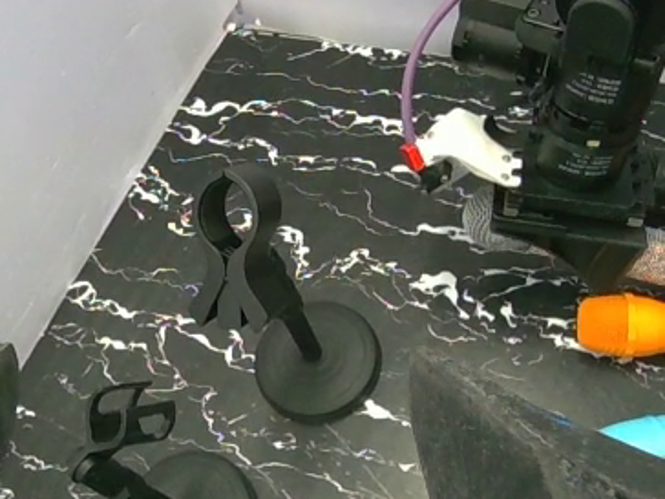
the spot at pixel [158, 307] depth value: 69.0 cm
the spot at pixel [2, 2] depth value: 57.9 cm
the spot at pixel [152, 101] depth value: 79.0 cm
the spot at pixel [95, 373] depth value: 66.4 cm
